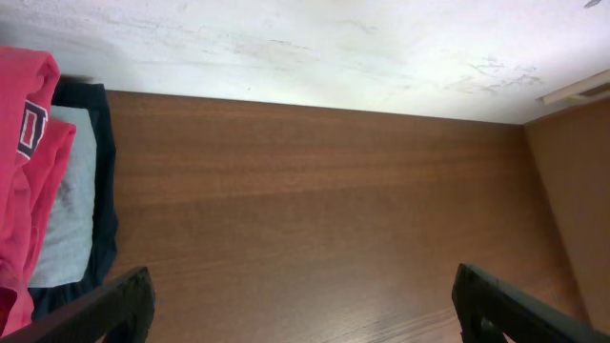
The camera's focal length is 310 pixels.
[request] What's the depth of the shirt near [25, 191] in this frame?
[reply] 0.235 metres.
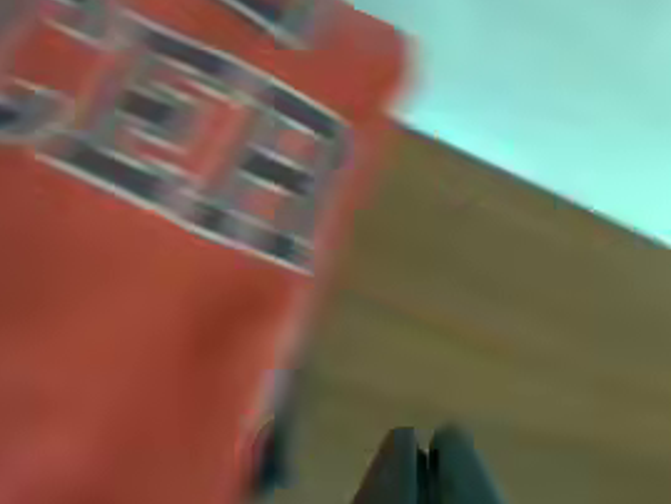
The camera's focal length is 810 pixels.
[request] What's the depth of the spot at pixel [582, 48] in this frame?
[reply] 0.372 metres.
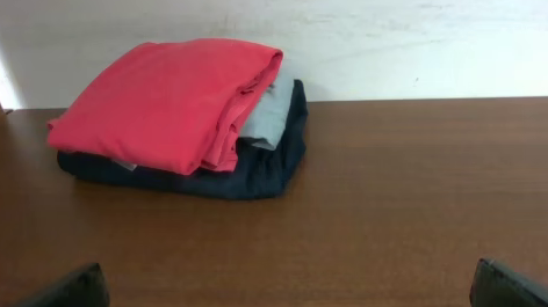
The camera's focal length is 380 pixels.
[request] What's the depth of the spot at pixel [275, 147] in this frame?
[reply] 0.415 metres.
